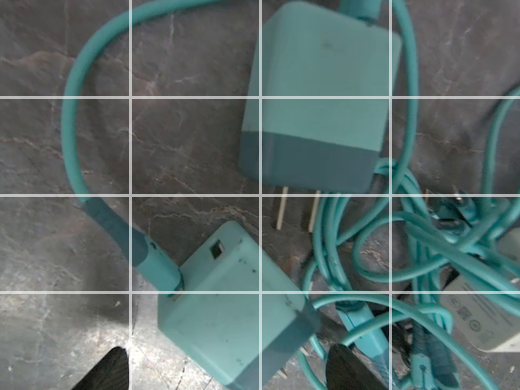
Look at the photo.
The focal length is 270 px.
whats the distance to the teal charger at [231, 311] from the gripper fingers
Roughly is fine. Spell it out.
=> two centimetres
